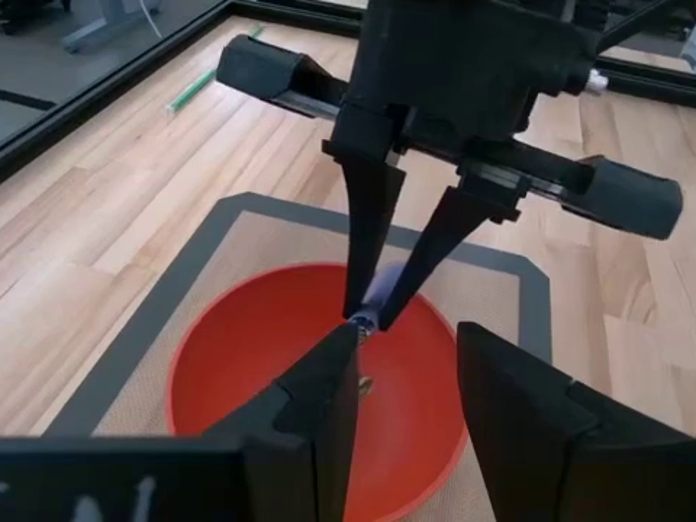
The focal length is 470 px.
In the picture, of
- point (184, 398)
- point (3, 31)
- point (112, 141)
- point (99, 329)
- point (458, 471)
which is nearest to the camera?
point (184, 398)

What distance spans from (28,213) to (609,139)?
62.0 cm

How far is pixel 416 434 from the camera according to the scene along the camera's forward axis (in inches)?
10.04

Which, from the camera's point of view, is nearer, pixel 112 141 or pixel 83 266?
pixel 83 266

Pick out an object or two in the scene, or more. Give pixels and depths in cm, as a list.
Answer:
- red bowl (263, 361): 29.5 cm

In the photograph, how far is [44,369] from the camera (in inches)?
12.07

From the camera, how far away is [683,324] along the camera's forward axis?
365mm

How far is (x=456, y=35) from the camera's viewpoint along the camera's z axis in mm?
126

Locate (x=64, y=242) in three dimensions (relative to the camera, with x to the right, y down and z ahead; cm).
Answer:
(-22.7, -1.4, 38.4)

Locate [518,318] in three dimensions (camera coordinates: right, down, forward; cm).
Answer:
(13.2, 4.4, 35.8)

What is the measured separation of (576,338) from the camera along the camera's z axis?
348mm

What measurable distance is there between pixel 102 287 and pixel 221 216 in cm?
11.2

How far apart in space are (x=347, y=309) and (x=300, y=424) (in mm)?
150

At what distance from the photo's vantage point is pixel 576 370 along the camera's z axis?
328 mm

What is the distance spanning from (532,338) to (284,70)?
266 millimetres

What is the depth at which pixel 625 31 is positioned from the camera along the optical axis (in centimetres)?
61.0

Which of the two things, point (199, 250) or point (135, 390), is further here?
point (199, 250)

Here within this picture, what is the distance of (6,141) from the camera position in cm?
44.0
